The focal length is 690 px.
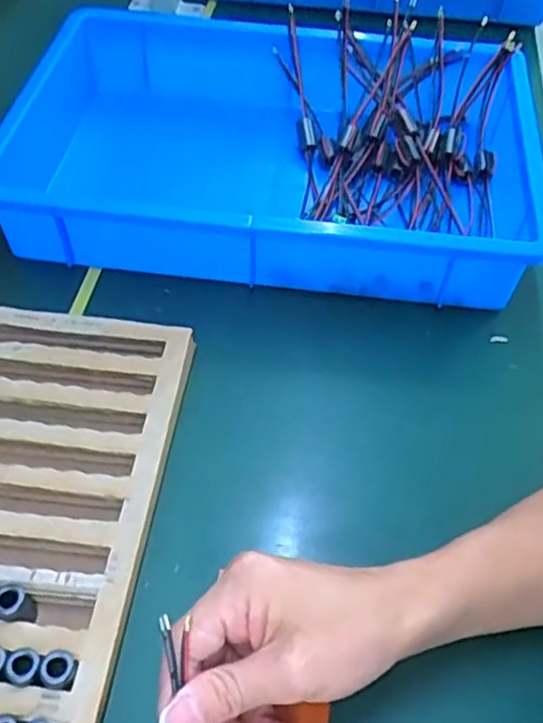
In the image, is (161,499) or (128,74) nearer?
(161,499)

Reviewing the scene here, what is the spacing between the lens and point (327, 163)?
2.053 feet

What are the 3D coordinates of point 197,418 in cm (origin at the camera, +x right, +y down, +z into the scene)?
(-5.0, 3.9, 46.9)

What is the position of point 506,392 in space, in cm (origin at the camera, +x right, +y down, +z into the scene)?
(17.2, 2.3, 50.7)

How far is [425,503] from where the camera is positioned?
1.505 feet

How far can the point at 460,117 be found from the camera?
2.176 feet

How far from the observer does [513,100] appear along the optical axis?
60.1cm

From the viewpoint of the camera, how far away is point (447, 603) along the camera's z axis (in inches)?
13.20

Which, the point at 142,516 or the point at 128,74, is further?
the point at 128,74

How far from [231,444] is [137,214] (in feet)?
0.578

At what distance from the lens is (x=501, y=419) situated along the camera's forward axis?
0.497 meters

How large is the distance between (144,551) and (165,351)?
14.2cm

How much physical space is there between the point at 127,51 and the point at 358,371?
1.263ft

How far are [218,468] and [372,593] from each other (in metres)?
0.151

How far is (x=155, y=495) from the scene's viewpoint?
422mm

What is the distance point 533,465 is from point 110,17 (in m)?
0.533

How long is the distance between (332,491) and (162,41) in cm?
45.4

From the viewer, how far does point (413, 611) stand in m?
0.328

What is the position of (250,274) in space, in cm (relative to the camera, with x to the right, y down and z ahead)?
(-1.7, -6.8, 54.0)

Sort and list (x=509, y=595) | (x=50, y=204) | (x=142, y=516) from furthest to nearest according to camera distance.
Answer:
(x=50, y=204) → (x=142, y=516) → (x=509, y=595)

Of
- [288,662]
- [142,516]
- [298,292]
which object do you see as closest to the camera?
[288,662]

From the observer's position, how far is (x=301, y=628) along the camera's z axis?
313 millimetres

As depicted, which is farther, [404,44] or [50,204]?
[404,44]
